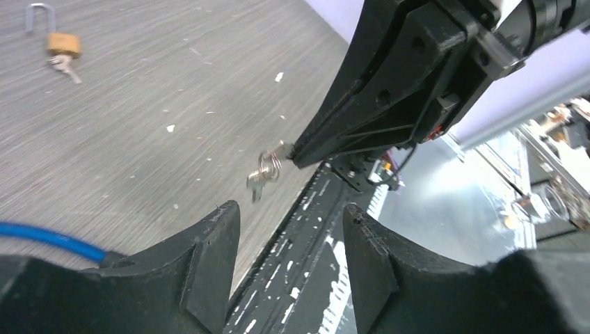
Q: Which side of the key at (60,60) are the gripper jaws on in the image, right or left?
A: right
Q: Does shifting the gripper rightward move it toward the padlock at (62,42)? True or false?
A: False.
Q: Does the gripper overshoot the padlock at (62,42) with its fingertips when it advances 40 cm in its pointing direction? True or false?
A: True.
